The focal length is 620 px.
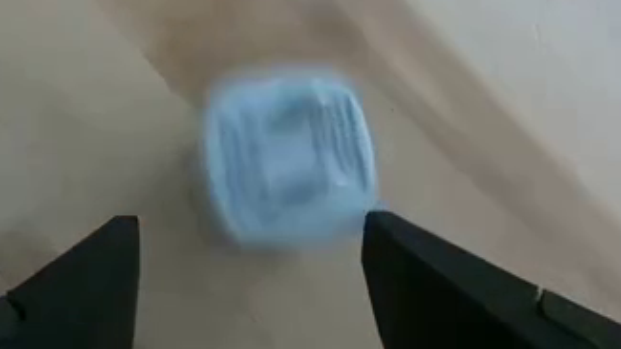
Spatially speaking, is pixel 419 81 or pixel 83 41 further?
pixel 419 81

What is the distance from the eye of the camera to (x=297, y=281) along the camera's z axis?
0.466 feet

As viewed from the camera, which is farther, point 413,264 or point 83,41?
point 83,41

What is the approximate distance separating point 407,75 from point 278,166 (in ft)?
0.180

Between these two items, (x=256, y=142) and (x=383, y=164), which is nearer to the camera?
(x=256, y=142)

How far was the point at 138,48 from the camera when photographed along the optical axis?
0.140 m

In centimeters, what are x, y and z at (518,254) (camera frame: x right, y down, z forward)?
(4.8, 1.9, 15.8)

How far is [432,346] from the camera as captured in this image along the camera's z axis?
86mm

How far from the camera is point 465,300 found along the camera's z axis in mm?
77

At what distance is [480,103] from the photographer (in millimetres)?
162

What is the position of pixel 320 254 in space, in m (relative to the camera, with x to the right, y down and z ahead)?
(0.002, 0.018, 0.145)

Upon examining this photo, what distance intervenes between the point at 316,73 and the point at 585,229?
76mm

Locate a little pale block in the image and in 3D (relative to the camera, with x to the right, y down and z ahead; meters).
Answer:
[289,161], at (-0.004, -0.003, 0.118)

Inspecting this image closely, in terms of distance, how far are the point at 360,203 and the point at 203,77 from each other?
48 millimetres

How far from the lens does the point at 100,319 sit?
0.077 meters

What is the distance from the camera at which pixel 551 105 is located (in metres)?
0.167

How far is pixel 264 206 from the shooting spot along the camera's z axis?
0.118 m

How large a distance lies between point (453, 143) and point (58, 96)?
0.095 metres
